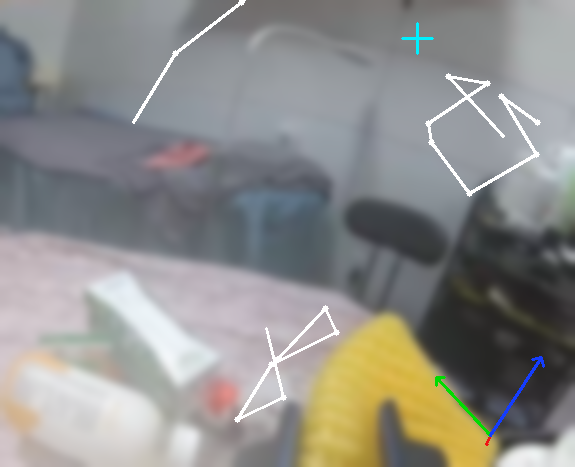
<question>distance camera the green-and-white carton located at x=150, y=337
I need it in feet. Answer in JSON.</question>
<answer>{"result_ft": 0.9}</answer>
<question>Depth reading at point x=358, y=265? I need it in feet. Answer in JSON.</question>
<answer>{"result_ft": 4.5}</answer>
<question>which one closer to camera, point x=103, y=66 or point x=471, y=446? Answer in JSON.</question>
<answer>{"result": "point x=471, y=446"}</answer>
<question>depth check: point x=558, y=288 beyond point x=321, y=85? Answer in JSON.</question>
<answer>{"result": false}</answer>
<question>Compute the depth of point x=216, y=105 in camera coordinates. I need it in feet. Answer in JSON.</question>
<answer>{"result_ft": 5.3}</answer>
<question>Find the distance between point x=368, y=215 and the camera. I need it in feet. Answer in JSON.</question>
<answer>{"result_ft": 3.7}</answer>
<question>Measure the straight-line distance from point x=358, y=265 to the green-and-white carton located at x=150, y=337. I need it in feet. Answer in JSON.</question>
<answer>{"result_ft": 3.8}</answer>
